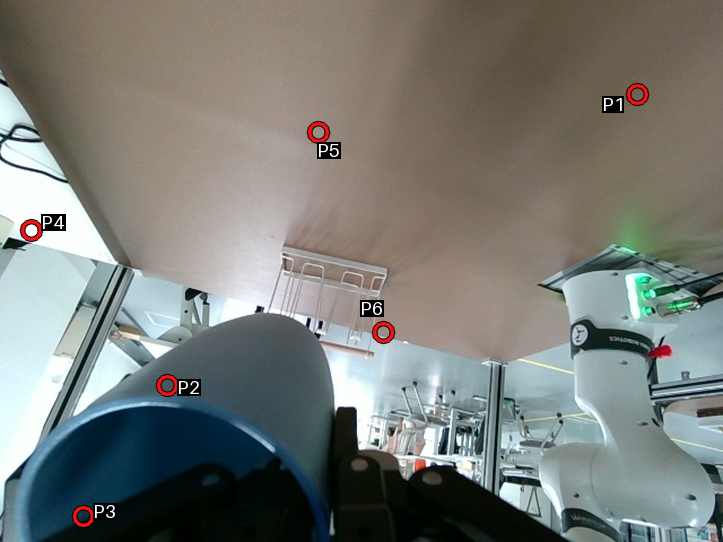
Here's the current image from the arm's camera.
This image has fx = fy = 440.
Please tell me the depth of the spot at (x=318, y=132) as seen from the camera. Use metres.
The camera is 0.599 meters from the spot at (x=318, y=132).
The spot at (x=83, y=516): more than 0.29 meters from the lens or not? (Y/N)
N
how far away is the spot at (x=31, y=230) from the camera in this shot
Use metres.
1.137 meters or so.
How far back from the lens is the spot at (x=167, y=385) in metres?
I'd say 0.113 meters.
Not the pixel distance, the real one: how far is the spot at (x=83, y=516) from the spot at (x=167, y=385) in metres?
I'd say 0.057 meters.
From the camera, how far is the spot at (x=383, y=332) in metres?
Roughly 1.370 meters.
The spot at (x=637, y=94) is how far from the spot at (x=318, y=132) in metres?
It comes to 0.379 meters.
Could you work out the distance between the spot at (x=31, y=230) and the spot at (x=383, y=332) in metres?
About 1.009 meters apart.
